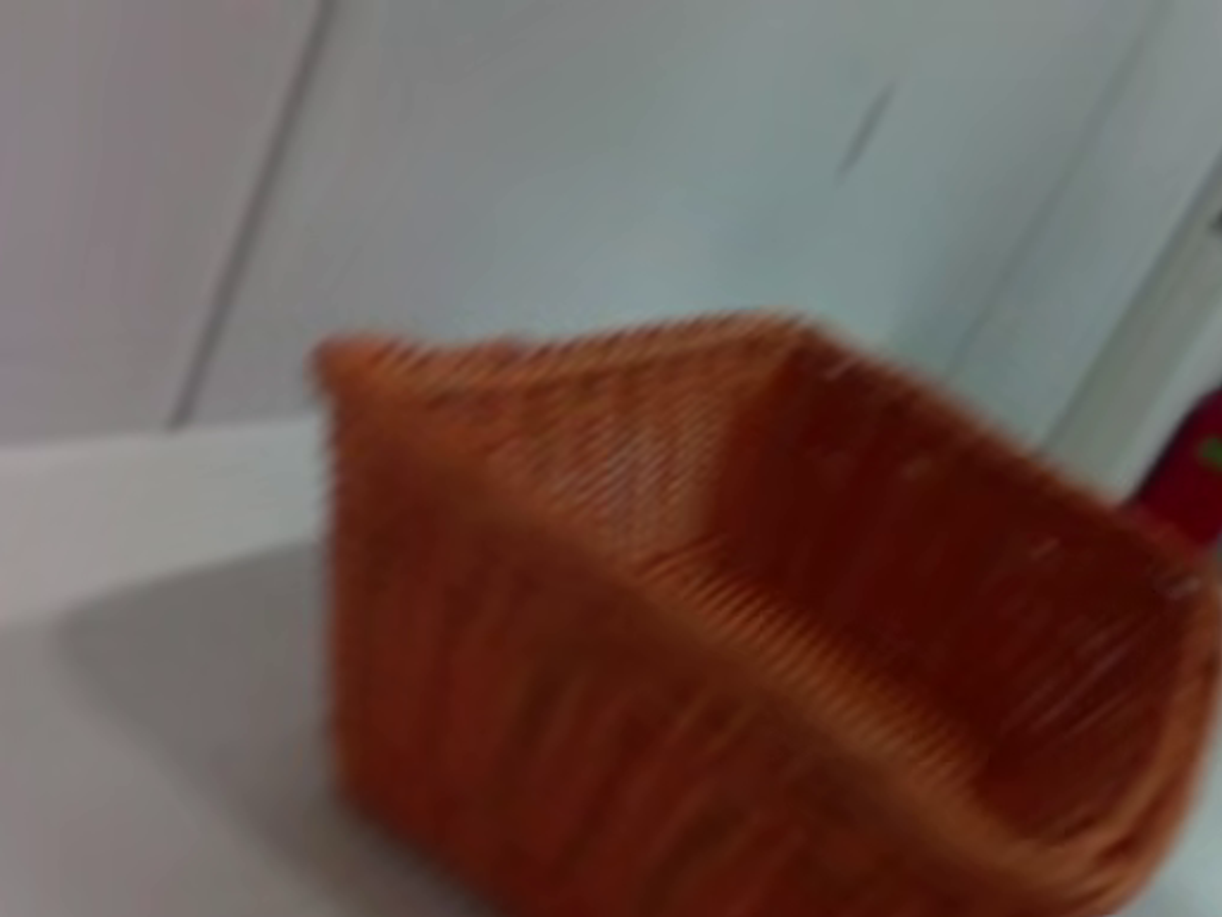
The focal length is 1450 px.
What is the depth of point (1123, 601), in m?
0.493
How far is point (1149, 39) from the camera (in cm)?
113.4
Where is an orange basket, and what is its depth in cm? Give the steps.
Location: (742, 668)
Edges: (334, 428), (1112, 909)
Size in the image = √((1112 - 334)² + (909 - 428)²) = 915 px
Real size ≈ 17.7 cm
Distance = focal length × real size / size in the image = 1450 × 17.7 / 915 = 28.0 cm
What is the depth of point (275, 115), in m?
0.422
